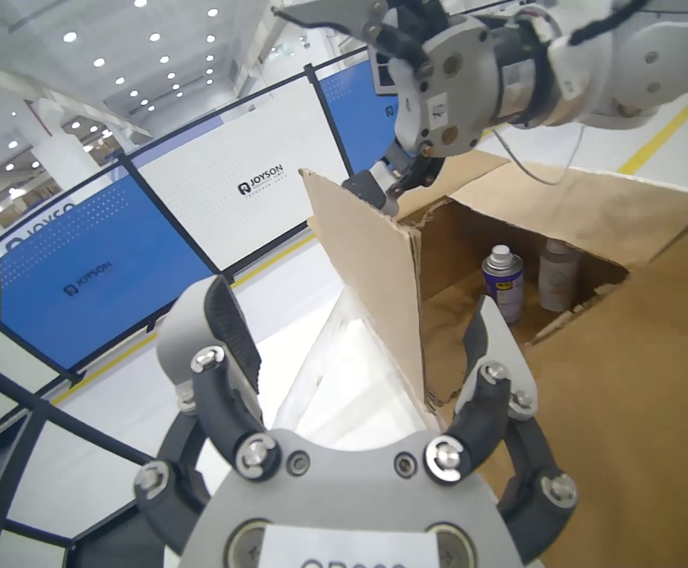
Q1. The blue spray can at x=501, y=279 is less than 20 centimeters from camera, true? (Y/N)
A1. N.

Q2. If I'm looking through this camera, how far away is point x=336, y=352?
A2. The camera is 43.0 centimeters from point x=336, y=352.

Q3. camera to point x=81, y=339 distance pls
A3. I'd say 181.9 centimeters.

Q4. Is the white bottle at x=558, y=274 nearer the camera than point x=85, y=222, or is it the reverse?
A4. That would be the white bottle at x=558, y=274.

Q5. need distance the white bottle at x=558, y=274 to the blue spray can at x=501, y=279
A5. It's about 7.4 centimeters.

